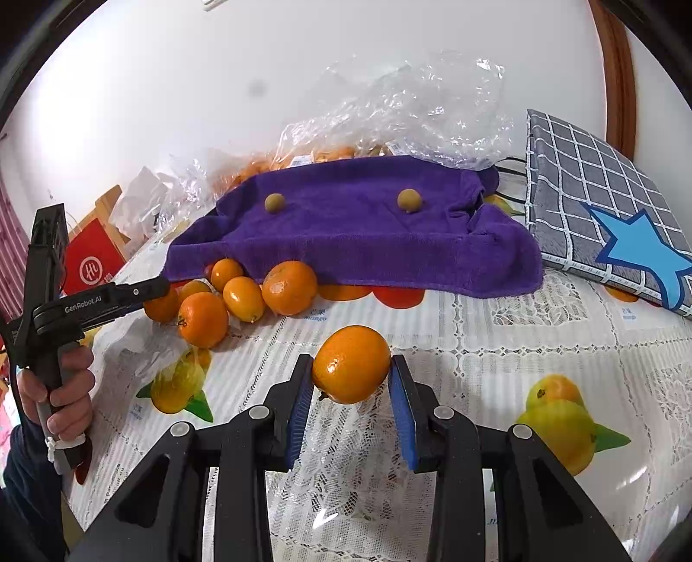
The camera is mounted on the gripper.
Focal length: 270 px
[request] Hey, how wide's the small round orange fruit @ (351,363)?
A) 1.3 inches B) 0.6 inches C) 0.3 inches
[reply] A)
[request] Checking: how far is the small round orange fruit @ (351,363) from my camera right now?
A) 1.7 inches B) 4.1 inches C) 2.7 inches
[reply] B)
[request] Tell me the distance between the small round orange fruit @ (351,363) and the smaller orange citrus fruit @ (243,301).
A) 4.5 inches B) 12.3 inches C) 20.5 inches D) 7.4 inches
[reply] A)
